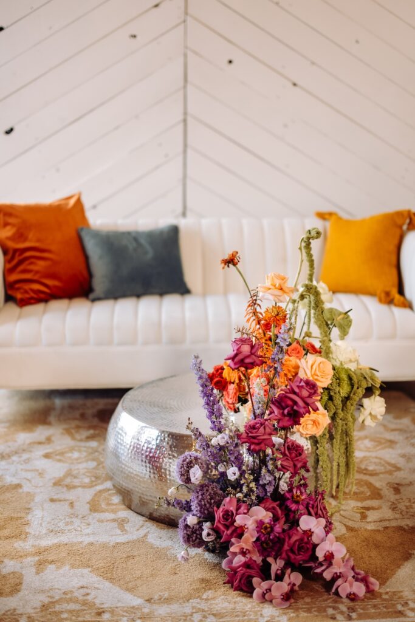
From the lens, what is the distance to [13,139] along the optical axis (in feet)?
11.8

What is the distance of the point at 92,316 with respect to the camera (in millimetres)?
2730

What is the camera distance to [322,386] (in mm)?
1614

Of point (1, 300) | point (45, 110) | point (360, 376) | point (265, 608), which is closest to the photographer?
point (265, 608)

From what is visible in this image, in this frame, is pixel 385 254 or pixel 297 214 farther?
pixel 297 214

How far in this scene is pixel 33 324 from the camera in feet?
8.83

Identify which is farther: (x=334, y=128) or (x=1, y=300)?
(x=334, y=128)

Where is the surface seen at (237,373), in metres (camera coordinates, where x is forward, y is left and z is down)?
(1.60, -0.08, 0.16)

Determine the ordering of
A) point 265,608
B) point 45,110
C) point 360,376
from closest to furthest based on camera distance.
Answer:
1. point 265,608
2. point 360,376
3. point 45,110

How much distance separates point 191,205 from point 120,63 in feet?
2.94

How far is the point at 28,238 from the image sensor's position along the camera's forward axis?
297cm

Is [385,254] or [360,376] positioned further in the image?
[385,254]

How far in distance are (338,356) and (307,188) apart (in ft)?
7.19

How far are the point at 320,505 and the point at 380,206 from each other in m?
2.63

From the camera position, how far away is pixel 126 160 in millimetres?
3715

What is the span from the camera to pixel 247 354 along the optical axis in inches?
55.9

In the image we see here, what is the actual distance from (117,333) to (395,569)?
1.49 metres

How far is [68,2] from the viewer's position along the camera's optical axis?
3480 mm

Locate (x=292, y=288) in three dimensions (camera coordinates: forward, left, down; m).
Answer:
(1.63, -0.22, -0.06)

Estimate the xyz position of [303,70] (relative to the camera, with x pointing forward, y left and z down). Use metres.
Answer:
(3.64, -0.56, -1.39)

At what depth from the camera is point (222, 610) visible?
1461 mm

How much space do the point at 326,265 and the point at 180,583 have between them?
6.46ft

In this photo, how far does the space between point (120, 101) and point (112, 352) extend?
5.51ft
